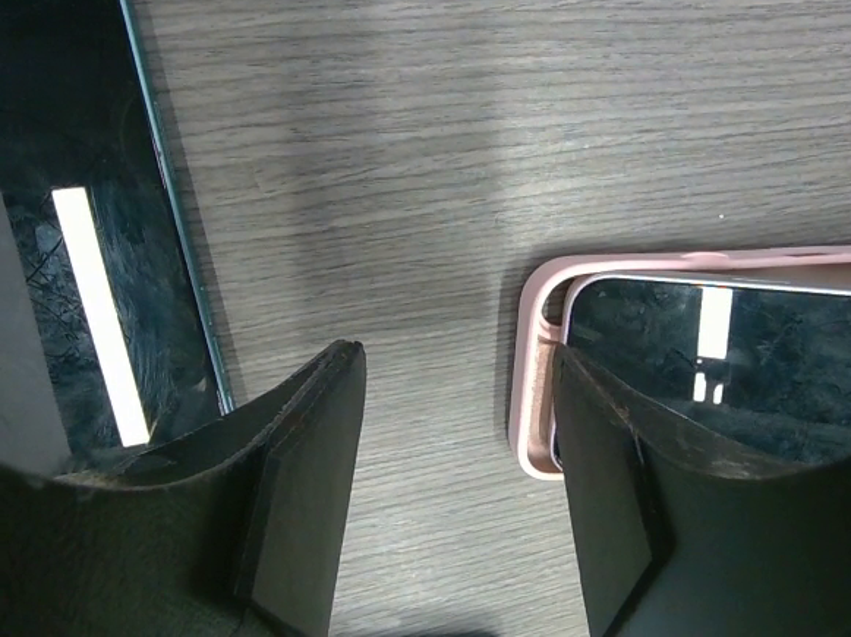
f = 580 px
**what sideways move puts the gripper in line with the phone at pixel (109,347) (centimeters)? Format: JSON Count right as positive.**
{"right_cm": -9}

